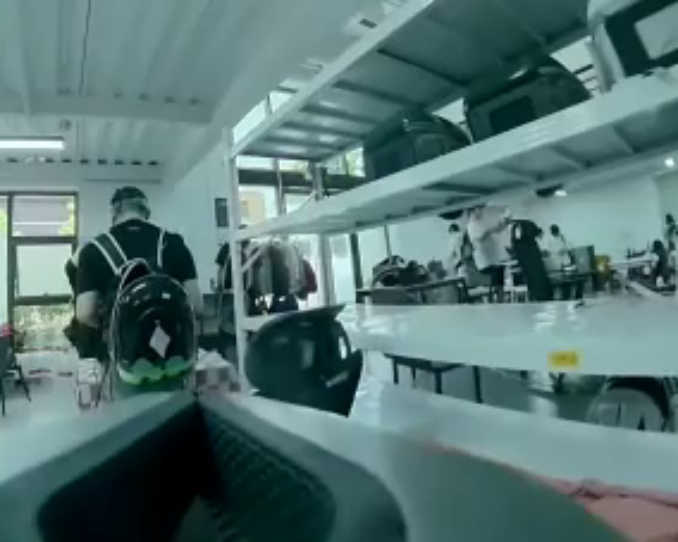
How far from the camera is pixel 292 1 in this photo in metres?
1.92

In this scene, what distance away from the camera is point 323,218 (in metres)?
1.30

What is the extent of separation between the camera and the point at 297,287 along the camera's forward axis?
5459mm

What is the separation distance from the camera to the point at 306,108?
52.25 inches

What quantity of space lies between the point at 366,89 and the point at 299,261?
4434 mm

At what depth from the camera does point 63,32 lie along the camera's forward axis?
153.5 centimetres

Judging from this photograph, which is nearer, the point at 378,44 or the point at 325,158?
the point at 378,44

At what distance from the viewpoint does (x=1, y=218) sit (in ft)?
10.46

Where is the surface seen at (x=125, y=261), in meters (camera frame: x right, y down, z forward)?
(-0.814, -0.022, 1.231)

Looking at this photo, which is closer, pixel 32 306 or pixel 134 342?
pixel 134 342

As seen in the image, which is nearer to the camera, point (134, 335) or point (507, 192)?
point (134, 335)

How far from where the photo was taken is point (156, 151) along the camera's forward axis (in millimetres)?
3938

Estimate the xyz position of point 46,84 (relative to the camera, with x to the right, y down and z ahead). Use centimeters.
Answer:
(-221.9, -148.9, 197.0)

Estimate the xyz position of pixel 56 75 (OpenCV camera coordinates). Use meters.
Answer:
(-2.064, -1.514, 1.917)

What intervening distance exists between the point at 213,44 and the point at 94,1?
0.92 metres

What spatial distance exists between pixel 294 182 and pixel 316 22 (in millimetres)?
4248

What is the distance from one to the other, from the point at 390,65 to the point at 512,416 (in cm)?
127.8

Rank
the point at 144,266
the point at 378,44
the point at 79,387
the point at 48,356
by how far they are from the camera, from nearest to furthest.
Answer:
the point at 378,44, the point at 144,266, the point at 79,387, the point at 48,356

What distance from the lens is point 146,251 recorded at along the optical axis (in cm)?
129.7

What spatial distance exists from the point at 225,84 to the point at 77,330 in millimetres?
2379

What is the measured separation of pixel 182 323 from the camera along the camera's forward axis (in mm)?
1116

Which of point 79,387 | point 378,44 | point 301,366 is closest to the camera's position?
point 301,366

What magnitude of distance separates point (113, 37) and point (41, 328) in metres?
3.73
